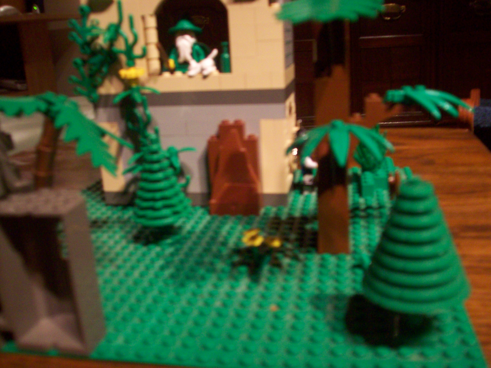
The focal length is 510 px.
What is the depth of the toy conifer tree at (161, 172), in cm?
29.1
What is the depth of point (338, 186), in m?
0.226
